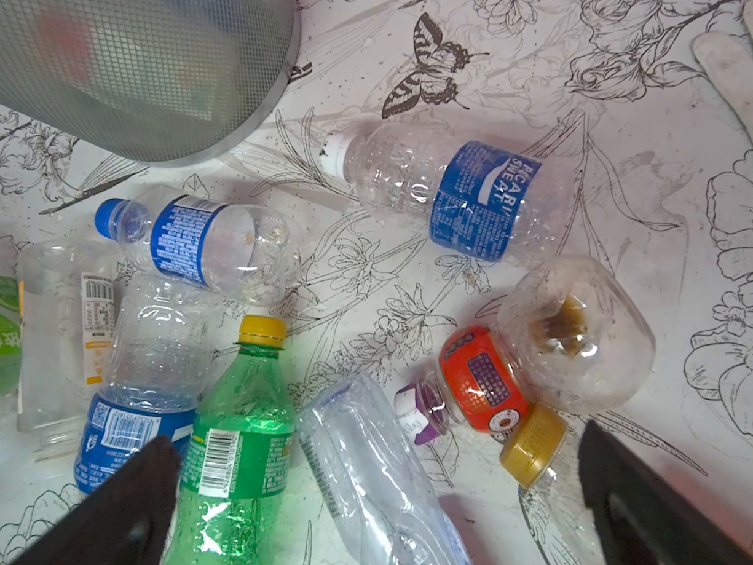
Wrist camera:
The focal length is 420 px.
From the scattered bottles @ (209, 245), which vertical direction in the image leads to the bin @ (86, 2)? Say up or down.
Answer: up
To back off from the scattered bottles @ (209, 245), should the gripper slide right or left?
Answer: right
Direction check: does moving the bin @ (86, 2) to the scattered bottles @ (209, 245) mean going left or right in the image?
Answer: right
